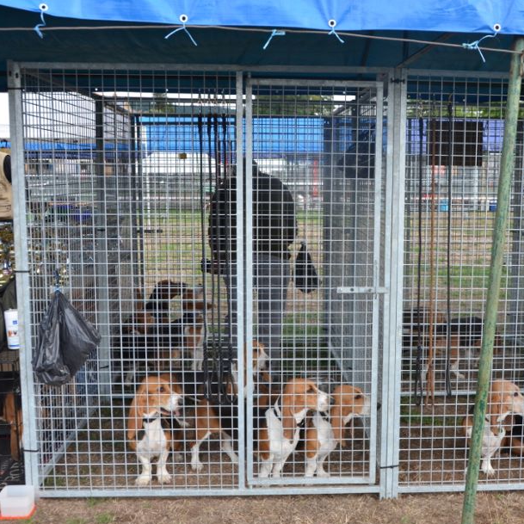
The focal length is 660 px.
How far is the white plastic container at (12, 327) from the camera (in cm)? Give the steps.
Edge pixels: (10, 308), (14, 350)
Physical size ~ 26.2 cm
Apparent size = sqrt((14 - 10)**2 + (350 - 308)**2) = 42 px
Depth = focal length * physical size / apparent size = 660 * 26.2 / 42 = 411.7 cm
